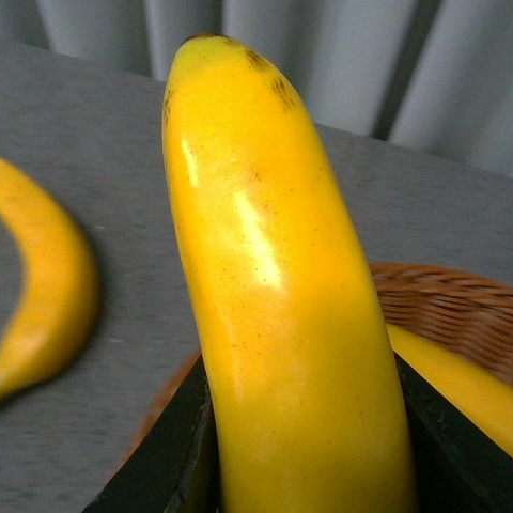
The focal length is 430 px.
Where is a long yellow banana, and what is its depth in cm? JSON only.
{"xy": [307, 395], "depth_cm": 6.8}
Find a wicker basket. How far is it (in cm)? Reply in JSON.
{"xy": [507, 330], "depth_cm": 21.9}
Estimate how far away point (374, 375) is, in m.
0.072
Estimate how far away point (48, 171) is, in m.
0.357
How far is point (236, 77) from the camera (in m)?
0.084
